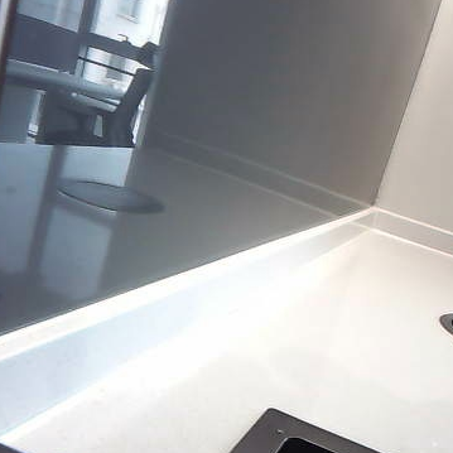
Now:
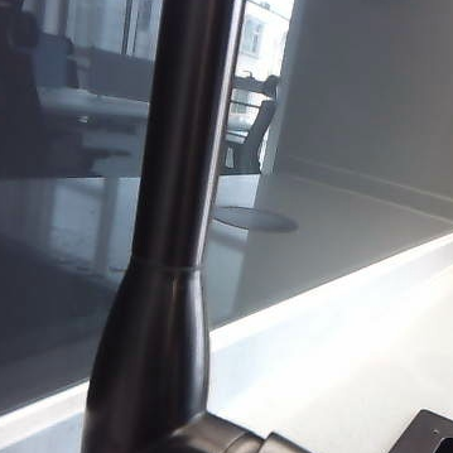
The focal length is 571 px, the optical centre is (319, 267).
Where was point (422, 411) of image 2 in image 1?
[269, 411]
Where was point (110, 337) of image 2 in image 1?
out of view
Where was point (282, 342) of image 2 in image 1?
[122, 337]
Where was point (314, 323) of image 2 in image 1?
[163, 316]
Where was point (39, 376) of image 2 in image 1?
out of view
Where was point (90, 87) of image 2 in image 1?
out of view
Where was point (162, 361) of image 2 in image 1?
out of view
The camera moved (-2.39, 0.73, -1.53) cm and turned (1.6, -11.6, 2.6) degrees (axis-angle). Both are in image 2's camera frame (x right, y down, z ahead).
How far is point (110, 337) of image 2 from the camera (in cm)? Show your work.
Same point in image 1: out of view, so can't triangulate
Depth by eye ≈ 18.9 cm
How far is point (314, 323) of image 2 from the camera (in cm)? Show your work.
Same point in image 1: (163, 316)
Lens distortion: small
With the camera's turn undone = (163, 316) rotated by (-1.6, 11.6, -2.6) degrees = (285, 335)
Disparity in x = 285 − 314 = -29 px
Pixels from centre = 285 − 319 = -34 px
Depth = (focal length × move right − pixels from centre × move ahead) / disparity = (571 × (-2.39) − (-34) × (-1.53)) / (-29) = (-1364.69 − 52.02) / (-29) = -1416.71 / (-29) = 48.9 cm
